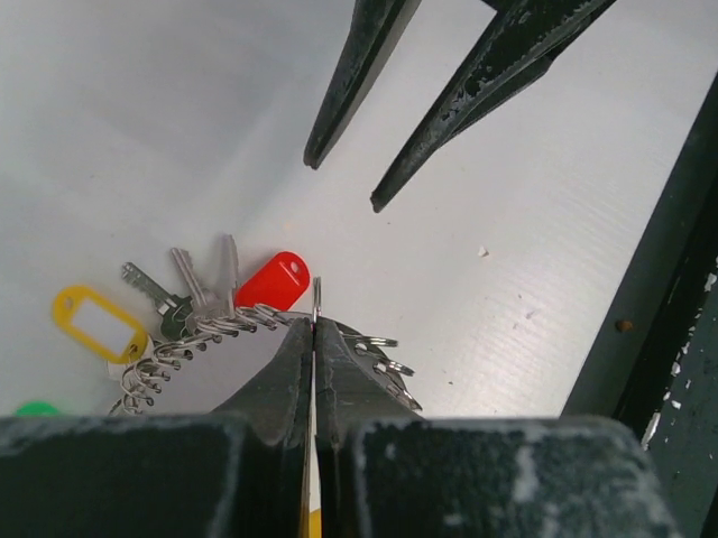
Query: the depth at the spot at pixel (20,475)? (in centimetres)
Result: roughly 2.9cm
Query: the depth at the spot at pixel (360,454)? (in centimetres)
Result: roughly 3.4cm
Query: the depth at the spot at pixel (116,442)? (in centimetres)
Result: roughly 3.1cm
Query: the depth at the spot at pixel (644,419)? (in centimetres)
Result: roughly 25.0cm
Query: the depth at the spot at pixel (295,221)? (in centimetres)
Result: roughly 24.2cm
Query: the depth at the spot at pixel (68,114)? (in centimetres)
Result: roughly 23.6cm
